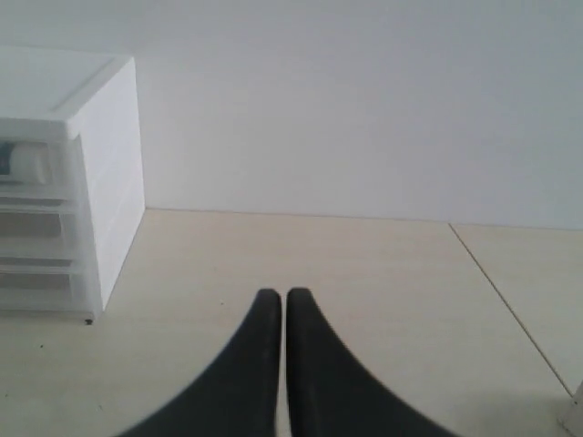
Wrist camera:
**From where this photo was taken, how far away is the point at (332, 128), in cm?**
approximately 67.0 centimeters

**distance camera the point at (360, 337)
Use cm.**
approximately 51.9 centimeters

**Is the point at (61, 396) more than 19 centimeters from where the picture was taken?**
yep

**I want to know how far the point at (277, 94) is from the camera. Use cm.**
approximately 63.8 centimeters

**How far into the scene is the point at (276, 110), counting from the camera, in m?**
approximately 0.650 meters

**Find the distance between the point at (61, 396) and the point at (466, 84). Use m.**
approximately 0.624 meters

